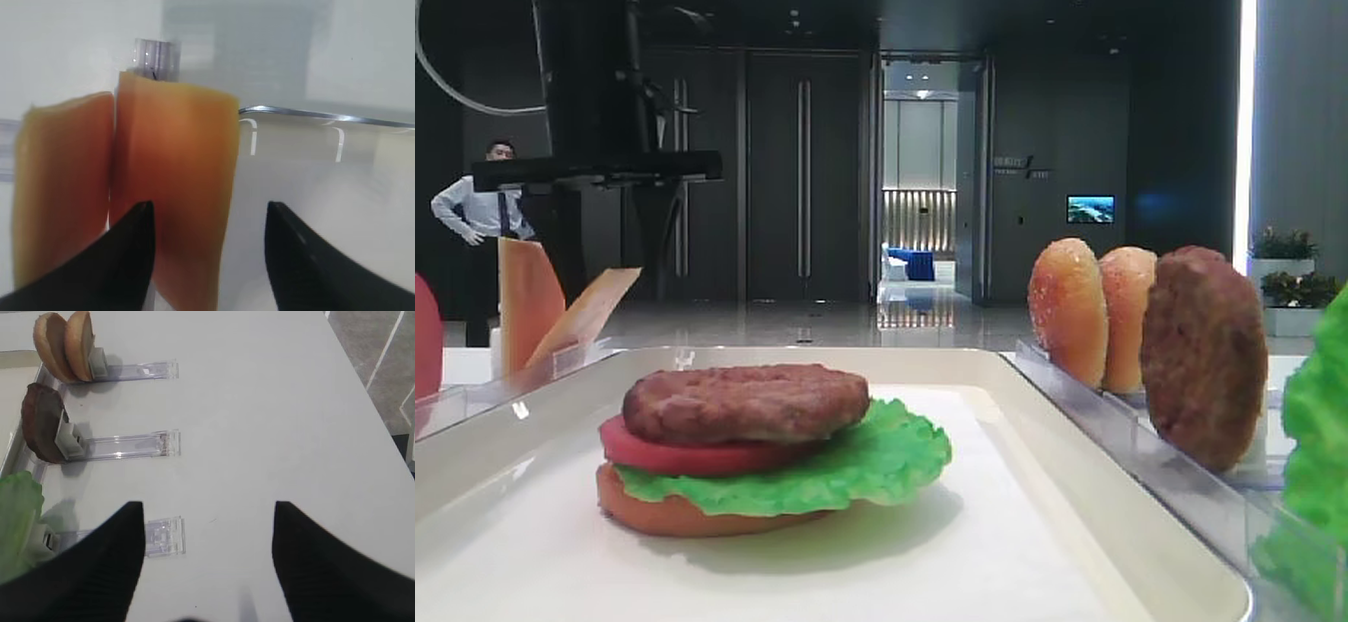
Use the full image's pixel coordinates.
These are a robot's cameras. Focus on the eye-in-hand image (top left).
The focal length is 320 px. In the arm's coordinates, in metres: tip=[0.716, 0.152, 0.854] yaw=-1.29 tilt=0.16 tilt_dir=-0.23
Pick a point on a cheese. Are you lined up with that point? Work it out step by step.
Cheese: at (172, 188)
Where the gripper would land: (210, 214)
Gap right in the picture ~ -0.014 m
Gap up in the picture ~ 0.012 m
Picture right, in the arm's axes = (cos(yaw), sin(yaw)) = (cos(-1.29), sin(-1.29)) = (0.277, -0.961)
Picture up, in the arm's axes = (-sin(yaw), cos(yaw)) = (0.961, 0.277)
Move = gap right * picture right + gap up * picture up = -0.014 * (0.277, -0.961) + 0.012 * (0.961, 0.277) = (0.008, 0.017) m
Goal = tip + move = (0.716, 0.152) + (0.008, 0.017) = (0.724, 0.169) m
Length of the move = sqrt(0.008**2 + 0.017**2) = 0.019 m
Lined up (within 0.02 m)? 0.019 < 0.02, so yes
